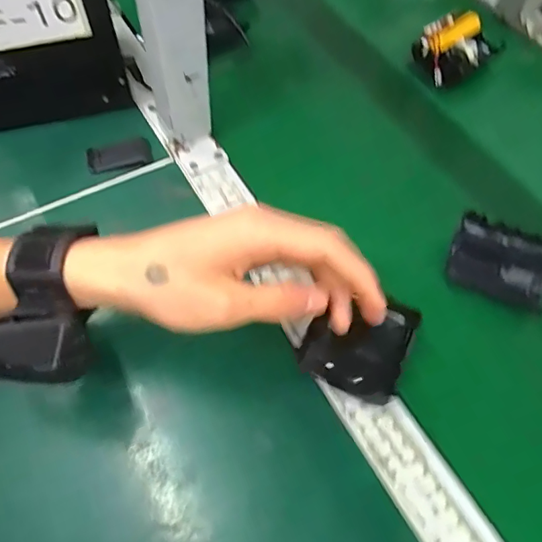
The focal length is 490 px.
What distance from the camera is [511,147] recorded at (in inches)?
22.56

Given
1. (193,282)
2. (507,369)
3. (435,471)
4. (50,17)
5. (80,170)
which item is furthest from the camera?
(507,369)

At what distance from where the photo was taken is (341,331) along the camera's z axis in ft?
0.971

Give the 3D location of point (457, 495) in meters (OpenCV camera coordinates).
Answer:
(0.121, 0.146, 0.323)

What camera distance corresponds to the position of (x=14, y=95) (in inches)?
16.64

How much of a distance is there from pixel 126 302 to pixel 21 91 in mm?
272

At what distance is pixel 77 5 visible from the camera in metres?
0.373

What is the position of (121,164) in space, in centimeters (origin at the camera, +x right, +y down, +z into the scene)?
(-13.2, -9.5, 43.2)

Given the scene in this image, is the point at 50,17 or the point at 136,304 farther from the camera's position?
the point at 50,17

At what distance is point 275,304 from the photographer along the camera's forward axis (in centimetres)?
26.3

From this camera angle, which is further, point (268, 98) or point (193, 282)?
point (268, 98)

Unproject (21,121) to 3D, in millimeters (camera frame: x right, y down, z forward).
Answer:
(-231, -138, 449)

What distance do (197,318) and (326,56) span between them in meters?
0.402

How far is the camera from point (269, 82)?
0.559 m

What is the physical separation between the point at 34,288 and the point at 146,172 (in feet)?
0.633

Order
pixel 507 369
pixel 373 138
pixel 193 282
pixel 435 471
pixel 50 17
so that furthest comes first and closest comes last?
pixel 373 138 → pixel 507 369 → pixel 50 17 → pixel 435 471 → pixel 193 282

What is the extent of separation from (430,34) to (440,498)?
1.453 feet

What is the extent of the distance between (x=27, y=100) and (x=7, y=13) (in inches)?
3.30

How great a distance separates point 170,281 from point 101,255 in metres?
0.046

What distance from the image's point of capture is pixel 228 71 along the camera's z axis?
0.556m

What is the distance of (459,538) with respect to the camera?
30.5 centimetres

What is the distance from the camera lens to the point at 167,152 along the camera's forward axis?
0.443 m

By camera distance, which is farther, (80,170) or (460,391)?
(460,391)
